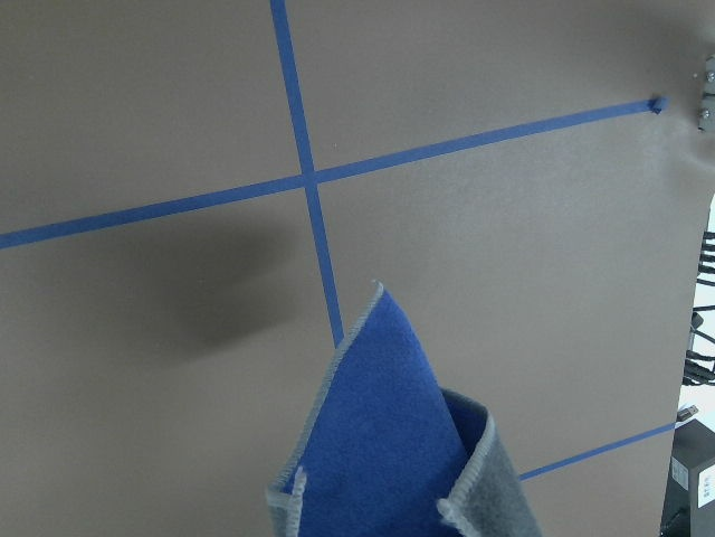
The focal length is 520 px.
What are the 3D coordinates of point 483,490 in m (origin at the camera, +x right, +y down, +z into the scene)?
(0.063, 0.109, 0.260)

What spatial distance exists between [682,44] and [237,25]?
38.4 centimetres

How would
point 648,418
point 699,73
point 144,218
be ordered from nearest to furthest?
1. point 144,218
2. point 699,73
3. point 648,418

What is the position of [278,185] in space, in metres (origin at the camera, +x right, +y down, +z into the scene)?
(-0.061, -0.067, 0.401)

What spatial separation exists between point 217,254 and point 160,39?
155 mm

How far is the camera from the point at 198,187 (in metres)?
0.385

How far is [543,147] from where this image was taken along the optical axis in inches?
17.89

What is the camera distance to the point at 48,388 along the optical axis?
1.337 ft

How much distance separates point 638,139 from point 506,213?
144mm

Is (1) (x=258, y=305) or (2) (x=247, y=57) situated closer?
(2) (x=247, y=57)

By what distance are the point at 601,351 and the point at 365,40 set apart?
0.410m

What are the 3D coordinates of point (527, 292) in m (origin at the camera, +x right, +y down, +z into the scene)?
(0.166, 0.020, 0.508)

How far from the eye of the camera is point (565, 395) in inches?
22.67

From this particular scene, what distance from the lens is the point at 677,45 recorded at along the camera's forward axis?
0.455m

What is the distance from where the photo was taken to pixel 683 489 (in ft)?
2.608

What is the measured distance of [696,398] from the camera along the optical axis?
808mm

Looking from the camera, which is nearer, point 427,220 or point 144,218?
point 144,218

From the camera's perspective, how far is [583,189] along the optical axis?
0.483m

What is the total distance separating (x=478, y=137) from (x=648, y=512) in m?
0.597

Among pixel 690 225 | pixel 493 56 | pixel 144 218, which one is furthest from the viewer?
pixel 690 225

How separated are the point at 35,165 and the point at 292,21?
0.200 m

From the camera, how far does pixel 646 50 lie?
0.449 meters

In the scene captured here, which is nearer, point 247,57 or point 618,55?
point 247,57
